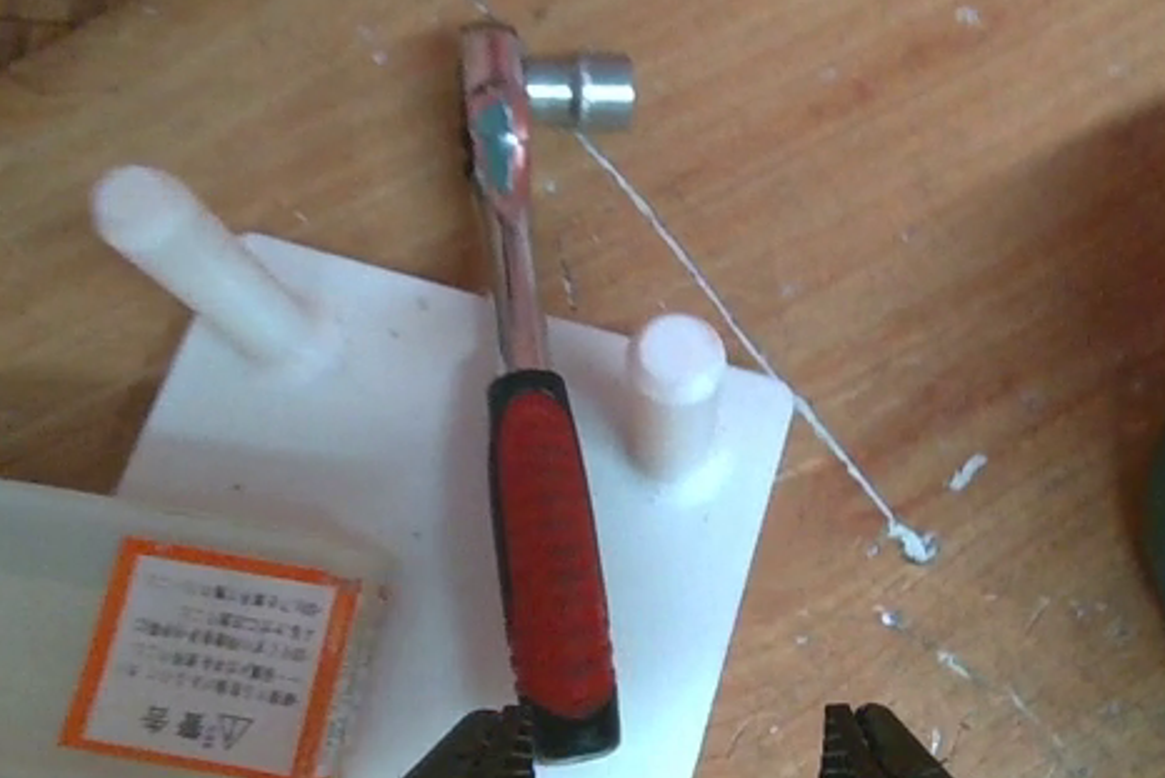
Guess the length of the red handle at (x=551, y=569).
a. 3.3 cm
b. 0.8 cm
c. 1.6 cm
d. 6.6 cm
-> d. 6.6 cm
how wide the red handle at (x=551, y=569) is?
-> 1.6 cm.
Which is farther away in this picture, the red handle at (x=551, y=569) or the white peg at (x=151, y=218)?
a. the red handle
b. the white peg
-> a. the red handle
